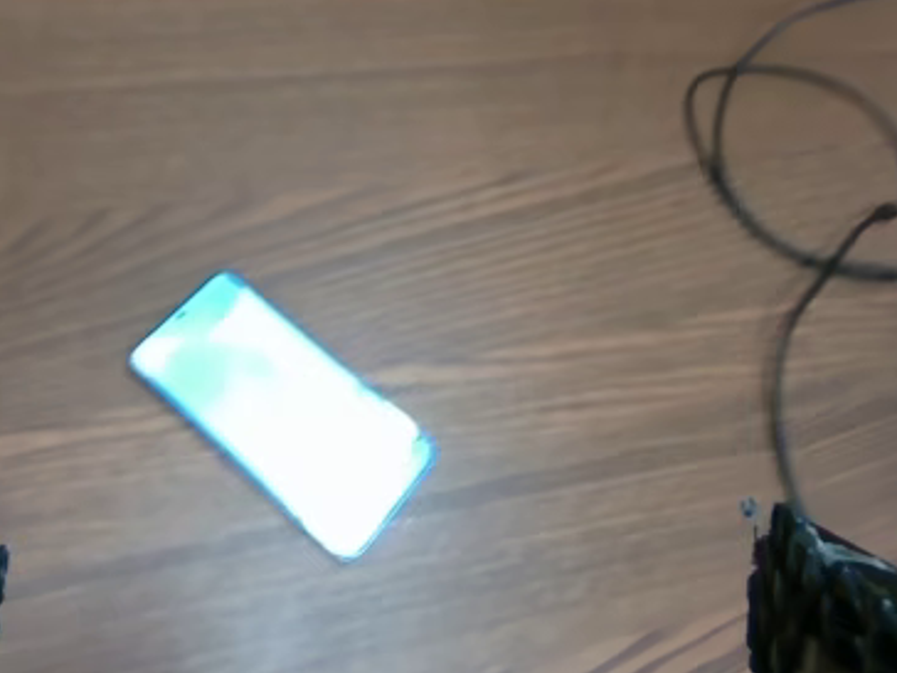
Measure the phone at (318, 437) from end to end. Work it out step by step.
Actual size ≈ 15.6 cm
Edges: (180, 308), (394, 508)
Size in pixels = √((394 − 180)² + (508 − 308)²) = 293 px
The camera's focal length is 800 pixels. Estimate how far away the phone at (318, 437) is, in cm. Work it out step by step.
Depth = focal length × actual size / size in pixels = 800 × 15.6 / 293 = 42.6 cm
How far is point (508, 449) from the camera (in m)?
0.446
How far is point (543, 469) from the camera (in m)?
0.445
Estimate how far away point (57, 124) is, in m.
0.481
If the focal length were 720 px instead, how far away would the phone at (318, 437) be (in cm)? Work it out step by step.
Depth = focal length × actual size / size in pixels = 720 × 15.6 / 293 = 38.3 cm
